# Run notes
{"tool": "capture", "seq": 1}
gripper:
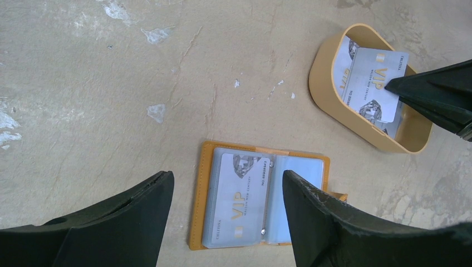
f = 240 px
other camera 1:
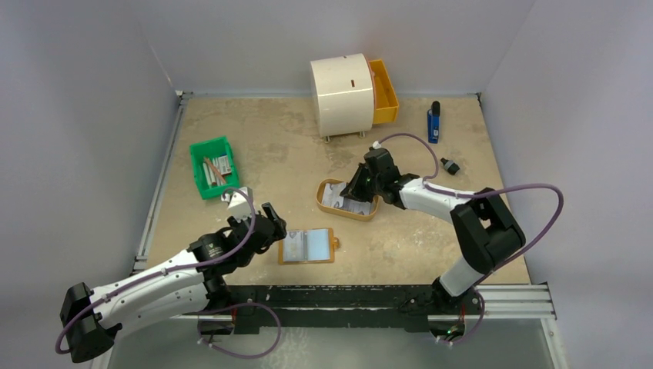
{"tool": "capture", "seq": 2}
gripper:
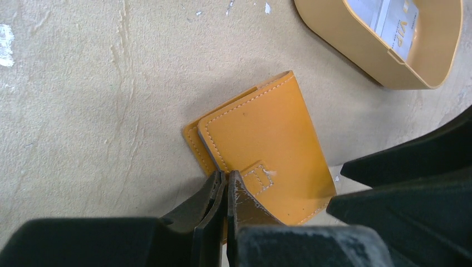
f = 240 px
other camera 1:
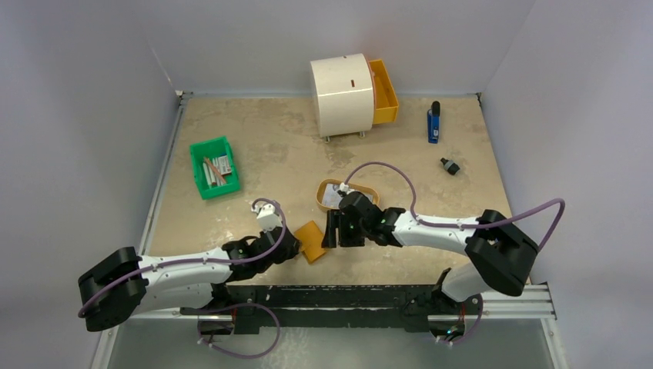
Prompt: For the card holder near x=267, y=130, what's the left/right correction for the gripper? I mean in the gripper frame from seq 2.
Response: Around 0.025m to the right.

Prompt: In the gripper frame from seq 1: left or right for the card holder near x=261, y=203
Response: That's right.

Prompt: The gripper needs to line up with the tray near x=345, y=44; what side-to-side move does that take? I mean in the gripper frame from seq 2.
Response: Should be 0.091m to the right.

